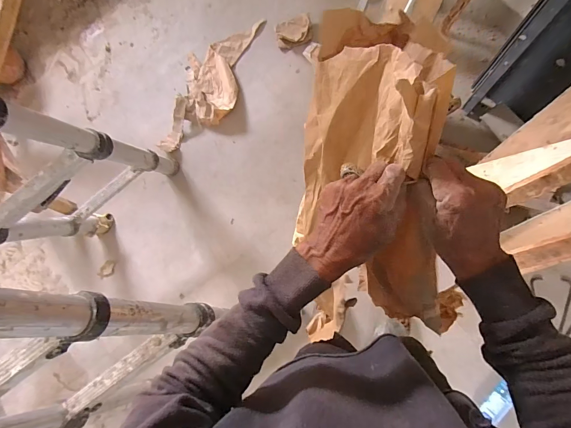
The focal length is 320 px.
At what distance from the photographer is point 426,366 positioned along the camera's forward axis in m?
0.662

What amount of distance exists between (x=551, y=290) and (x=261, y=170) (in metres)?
1.104

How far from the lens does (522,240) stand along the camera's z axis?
3.184 feet

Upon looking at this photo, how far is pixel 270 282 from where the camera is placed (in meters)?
0.345

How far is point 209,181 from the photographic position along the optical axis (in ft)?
4.317

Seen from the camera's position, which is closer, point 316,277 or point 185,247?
point 316,277

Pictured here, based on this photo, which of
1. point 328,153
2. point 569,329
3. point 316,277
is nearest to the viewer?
point 316,277

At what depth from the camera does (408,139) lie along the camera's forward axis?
12.04 inches

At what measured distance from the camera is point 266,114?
1350 mm

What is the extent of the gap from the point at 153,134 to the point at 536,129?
53.00 inches

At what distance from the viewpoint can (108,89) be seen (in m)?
1.439

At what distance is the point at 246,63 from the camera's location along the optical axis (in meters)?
1.382

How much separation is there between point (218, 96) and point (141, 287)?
86.6 cm

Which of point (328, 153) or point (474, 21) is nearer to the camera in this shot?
point (328, 153)

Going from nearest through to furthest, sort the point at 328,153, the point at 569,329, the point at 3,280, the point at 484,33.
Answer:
the point at 328,153, the point at 569,329, the point at 484,33, the point at 3,280

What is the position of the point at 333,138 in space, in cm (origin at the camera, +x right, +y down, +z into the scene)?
(6.8, -10.7, 45.5)

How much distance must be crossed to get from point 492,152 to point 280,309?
948 mm

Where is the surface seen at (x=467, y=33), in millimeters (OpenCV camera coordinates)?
(720, -716, 1269)

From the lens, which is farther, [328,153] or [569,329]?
[569,329]

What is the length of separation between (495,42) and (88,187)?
1.758m

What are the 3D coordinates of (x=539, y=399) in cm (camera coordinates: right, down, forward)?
(23.1, 17.0, 29.2)

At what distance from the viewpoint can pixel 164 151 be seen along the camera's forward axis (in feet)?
4.418

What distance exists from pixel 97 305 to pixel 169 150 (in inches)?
39.86
